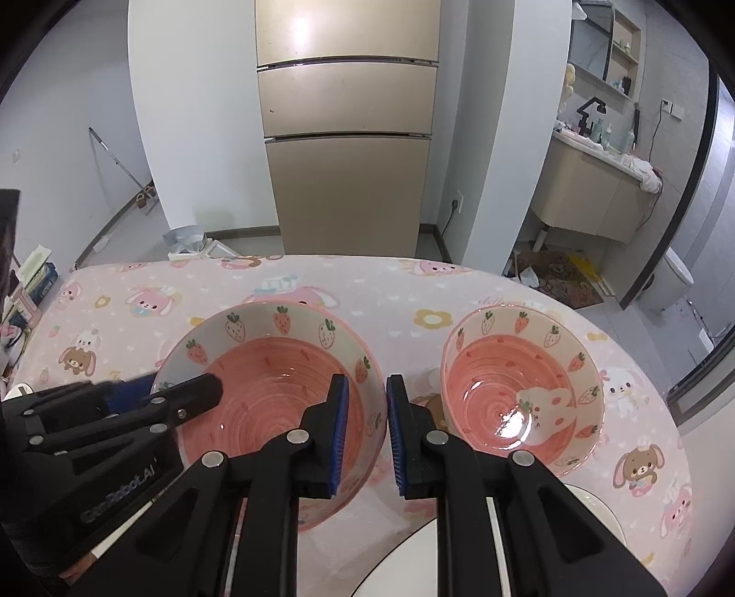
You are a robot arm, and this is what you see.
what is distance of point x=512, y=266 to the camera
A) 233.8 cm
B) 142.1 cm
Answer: B)
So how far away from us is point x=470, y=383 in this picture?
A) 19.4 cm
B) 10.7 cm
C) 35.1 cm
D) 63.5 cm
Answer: A)
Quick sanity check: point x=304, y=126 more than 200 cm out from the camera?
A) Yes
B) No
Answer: B)
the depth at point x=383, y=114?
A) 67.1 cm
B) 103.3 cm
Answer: A)
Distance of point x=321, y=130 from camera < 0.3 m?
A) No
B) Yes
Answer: A)
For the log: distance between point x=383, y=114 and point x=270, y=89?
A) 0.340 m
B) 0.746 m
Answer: A)
